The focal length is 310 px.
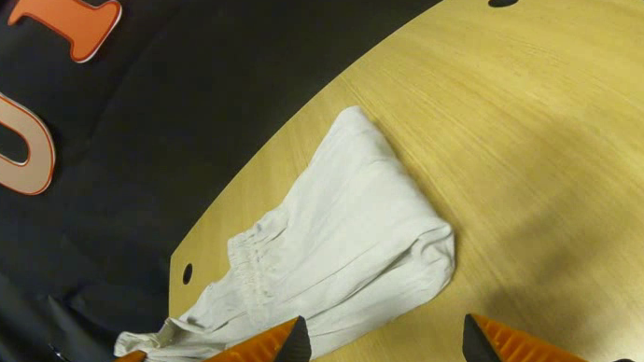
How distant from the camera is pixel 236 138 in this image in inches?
23.98

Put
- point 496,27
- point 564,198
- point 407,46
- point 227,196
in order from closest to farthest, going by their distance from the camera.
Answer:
point 564,198
point 496,27
point 407,46
point 227,196

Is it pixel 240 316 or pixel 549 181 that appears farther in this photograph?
pixel 240 316

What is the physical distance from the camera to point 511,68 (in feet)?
0.901

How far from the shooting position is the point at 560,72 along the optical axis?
22.2 centimetres

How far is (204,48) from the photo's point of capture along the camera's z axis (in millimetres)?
436

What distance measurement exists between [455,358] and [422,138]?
259mm

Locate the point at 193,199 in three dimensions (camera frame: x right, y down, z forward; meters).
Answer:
(-0.322, 0.047, 0.695)

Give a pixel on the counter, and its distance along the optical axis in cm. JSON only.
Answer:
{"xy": [601, 160], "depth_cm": 15.9}

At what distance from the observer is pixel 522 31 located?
28.7 centimetres

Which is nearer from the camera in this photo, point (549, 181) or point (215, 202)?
point (549, 181)

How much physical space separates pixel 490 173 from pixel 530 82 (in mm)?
134

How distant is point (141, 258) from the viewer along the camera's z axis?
31.00 inches

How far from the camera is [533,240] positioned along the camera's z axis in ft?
0.589

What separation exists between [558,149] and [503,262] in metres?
0.122

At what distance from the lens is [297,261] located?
0.316m

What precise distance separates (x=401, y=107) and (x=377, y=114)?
42 mm

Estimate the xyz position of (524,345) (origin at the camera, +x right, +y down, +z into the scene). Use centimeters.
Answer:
(8.0, 7.8, 8.5)
